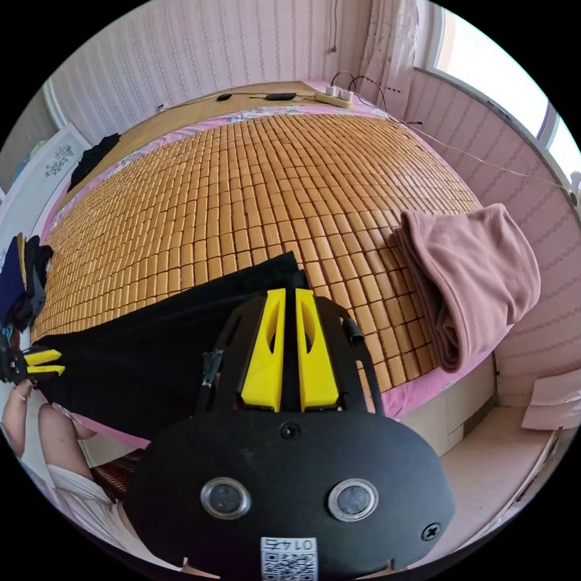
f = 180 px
depth at the surface at (451, 322): 7 inches
d(the surface at (215, 275), the surface at (404, 153)): 25 inches
the surface at (404, 153) observed depth: 15 inches
